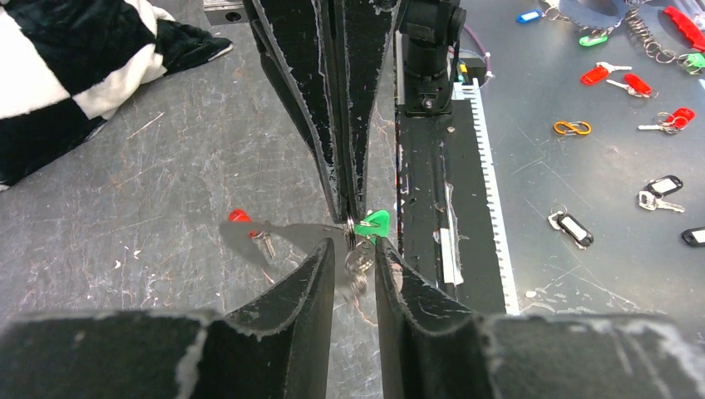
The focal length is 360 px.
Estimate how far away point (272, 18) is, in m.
0.10
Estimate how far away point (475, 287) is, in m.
0.41
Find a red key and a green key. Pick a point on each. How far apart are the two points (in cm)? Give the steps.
Red key: at (633, 79), depth ≈ 55.1 cm
Green key: at (589, 41), depth ≈ 59.7 cm
Difference across the image ≈ 8.9 cm
Depth difference = 59.7 - 55.1 = 4.6 cm
Distance = √(difference across the image² + depth difference²) = √(8.9² + 4.6²) = 10.0 cm
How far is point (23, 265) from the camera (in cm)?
45.0
